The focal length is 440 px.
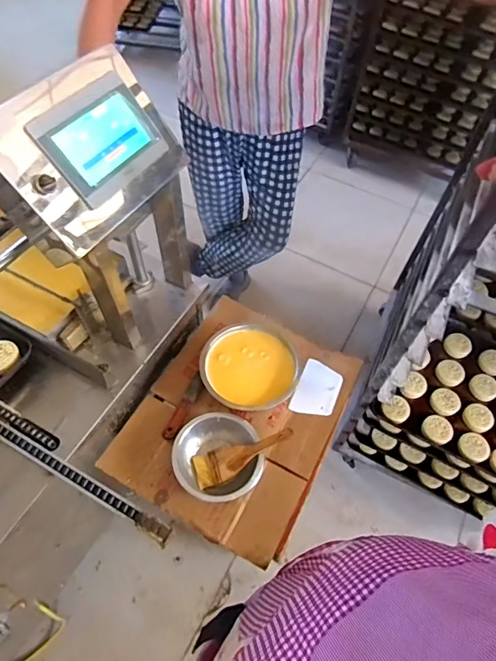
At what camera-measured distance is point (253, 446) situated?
92.7 centimetres

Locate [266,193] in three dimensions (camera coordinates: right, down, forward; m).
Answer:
(0.054, -0.406, 1.305)

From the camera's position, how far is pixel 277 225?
4.440 ft

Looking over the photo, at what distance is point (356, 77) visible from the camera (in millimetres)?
2147

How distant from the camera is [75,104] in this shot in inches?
27.06

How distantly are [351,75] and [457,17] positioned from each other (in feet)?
1.635

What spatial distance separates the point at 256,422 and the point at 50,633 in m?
0.852

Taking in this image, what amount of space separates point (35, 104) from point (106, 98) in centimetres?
11.8

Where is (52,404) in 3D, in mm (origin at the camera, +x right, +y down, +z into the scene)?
(-399, 151, 900)

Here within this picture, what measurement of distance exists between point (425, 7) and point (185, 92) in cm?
137.4

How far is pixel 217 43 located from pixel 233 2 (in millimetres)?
82

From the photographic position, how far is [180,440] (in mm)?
905

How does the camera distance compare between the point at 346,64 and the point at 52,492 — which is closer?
the point at 52,492

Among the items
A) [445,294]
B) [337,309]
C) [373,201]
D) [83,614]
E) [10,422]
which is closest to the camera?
[445,294]

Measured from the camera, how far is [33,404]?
0.892 m

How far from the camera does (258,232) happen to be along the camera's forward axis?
1387mm

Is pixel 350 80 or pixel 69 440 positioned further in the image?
pixel 350 80

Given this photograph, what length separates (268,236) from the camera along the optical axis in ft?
4.537

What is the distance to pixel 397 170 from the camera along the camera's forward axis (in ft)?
7.817

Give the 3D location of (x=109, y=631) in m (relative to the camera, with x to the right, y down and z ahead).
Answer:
(-0.374, 0.814, 1.190)

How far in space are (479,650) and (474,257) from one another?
0.575 m

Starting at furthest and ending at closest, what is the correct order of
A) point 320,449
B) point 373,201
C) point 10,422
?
1. point 373,201
2. point 320,449
3. point 10,422

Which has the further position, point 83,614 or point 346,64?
point 346,64
